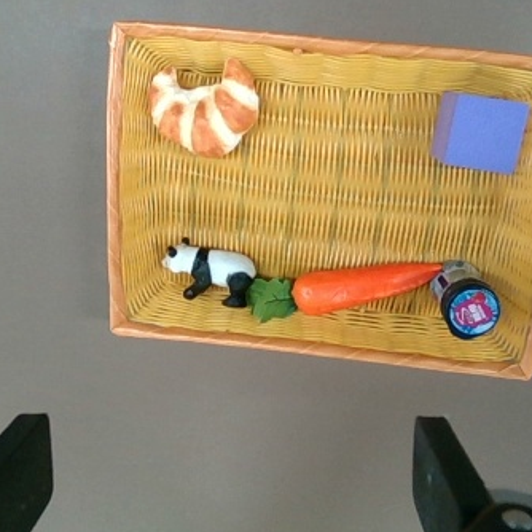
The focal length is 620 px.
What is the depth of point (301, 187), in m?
0.598
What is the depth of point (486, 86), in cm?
54.7
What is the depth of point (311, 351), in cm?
56.0
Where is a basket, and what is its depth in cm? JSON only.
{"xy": [332, 185], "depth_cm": 59.6}
